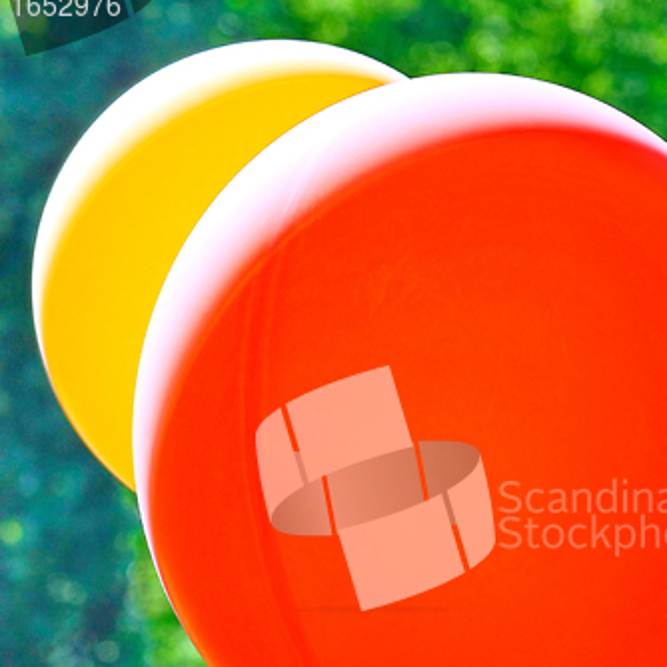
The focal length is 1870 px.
Between the orange balloon at (500,362) and the yellow balloon at (156,208), the nearer to the camera turns out to be the orange balloon.
A straight line from the yellow balloon at (156,208) to the orange balloon at (500,362) would be 0.7 m long.
